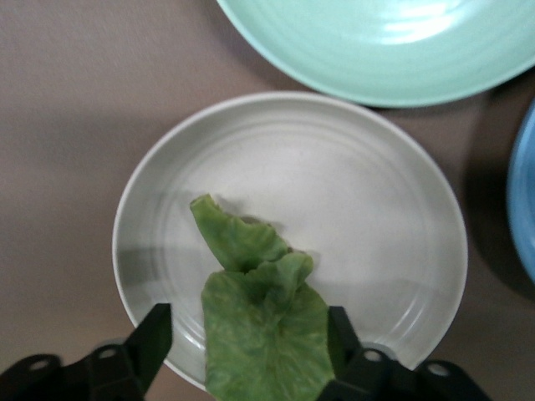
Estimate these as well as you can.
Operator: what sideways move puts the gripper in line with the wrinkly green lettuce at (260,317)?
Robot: Right 5 mm
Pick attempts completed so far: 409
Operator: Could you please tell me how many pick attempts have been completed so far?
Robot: 409 pick attempts
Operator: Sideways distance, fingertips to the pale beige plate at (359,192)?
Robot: Right 61 mm
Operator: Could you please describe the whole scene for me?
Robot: A pale off-white plate sits on a brownish surface with a wrinkly green leaf lying on it, between the two black fingers of a gripper. Parts of a mint green dish and a blue dish can be seen at the edges of the view.
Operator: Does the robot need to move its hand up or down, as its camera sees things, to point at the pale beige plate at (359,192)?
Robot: Up
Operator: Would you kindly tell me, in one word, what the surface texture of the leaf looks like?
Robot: Wrinkled
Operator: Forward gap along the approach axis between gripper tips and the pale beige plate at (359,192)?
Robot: 23 mm
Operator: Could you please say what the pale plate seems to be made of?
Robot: It seems to be made of glazed ceramic.
